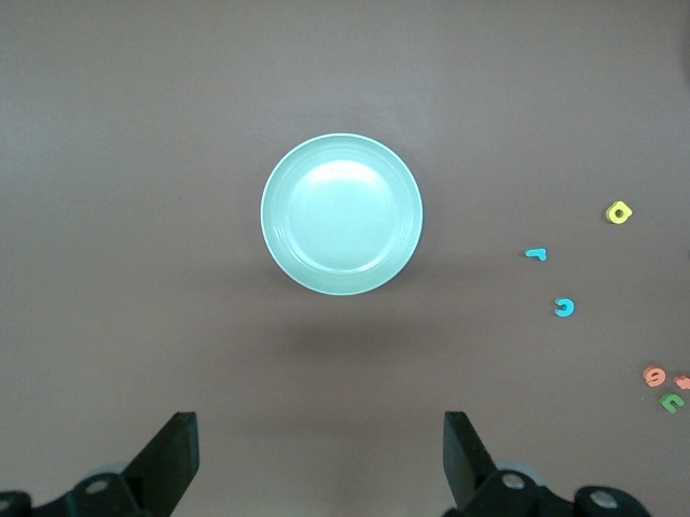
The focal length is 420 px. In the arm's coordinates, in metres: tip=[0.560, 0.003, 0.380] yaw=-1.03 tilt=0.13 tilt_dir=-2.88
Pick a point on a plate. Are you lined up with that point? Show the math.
Plate: pixel (341, 201)
Spot straight below the gripper: (350, 248)
Offset right in the image ~ -0.011 m
Offset up in the image ~ 0.059 m
Image right, in the arm's axes = (cos(yaw), sin(yaw)) = (cos(-1.03), sin(-1.03)) = (0.515, -0.857)
Image up, in the arm's axes = (-sin(yaw), cos(yaw)) = (0.857, 0.515)
Move = offset right * image right + offset up * image up = -0.011 * (0.515, -0.857) + 0.059 * (0.857, 0.515) = (0.045, 0.040) m
Target = tip + move = (0.560, 0.003) + (0.045, 0.040) = (0.605, 0.043) m
Length of the move = sqrt(0.045**2 + 0.040**2) = 0.060 m
Lined up (within 0.02 m)? 0.060 >= 0.02, so no
